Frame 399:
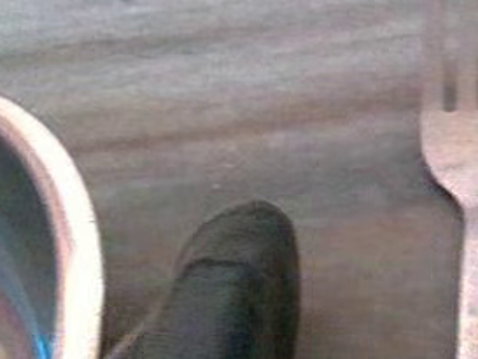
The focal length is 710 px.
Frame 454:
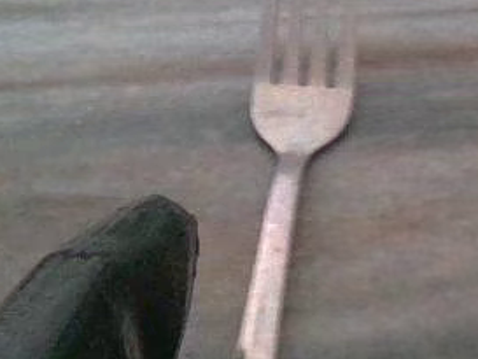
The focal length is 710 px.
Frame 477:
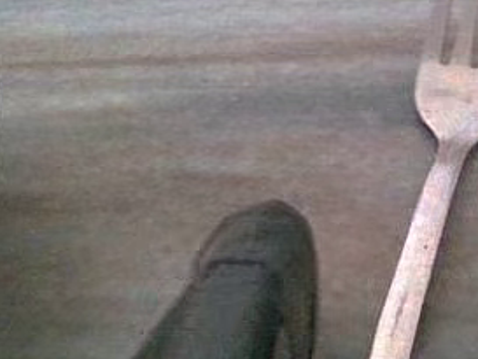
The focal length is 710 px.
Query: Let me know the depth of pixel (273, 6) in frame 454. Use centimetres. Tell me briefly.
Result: That's 18.8 cm.
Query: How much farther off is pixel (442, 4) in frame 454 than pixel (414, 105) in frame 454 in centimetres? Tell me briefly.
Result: Something like 3.1 cm.
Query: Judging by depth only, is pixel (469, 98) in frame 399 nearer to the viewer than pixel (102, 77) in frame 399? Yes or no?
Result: Yes
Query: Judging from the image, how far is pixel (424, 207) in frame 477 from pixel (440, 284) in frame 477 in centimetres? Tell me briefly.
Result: I'd say 1.5 cm.
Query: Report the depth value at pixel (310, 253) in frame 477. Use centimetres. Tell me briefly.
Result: About 10.6 cm from the camera.
